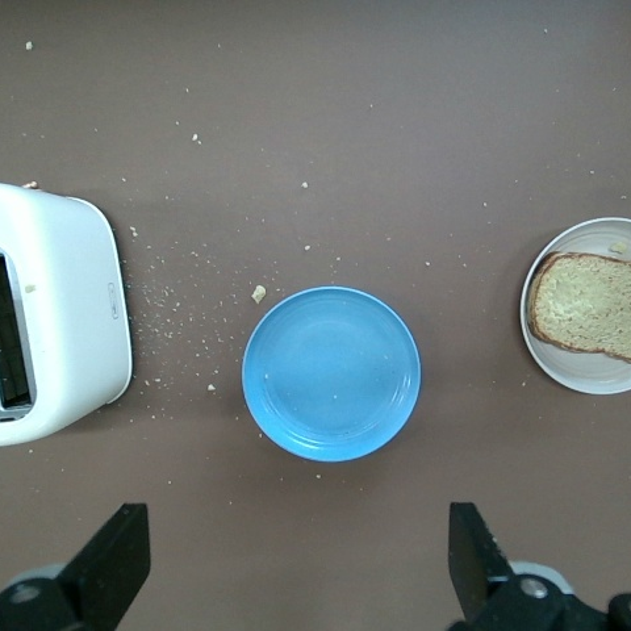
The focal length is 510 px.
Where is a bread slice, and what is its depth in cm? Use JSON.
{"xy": [589, 301], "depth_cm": 56.5}
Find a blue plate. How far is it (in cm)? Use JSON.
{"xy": [333, 377], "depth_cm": 58.6}
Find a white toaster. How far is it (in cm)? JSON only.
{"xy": [32, 255], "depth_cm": 41.2}
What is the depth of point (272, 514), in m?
0.607
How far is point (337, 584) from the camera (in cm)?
61.8
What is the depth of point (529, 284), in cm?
57.0
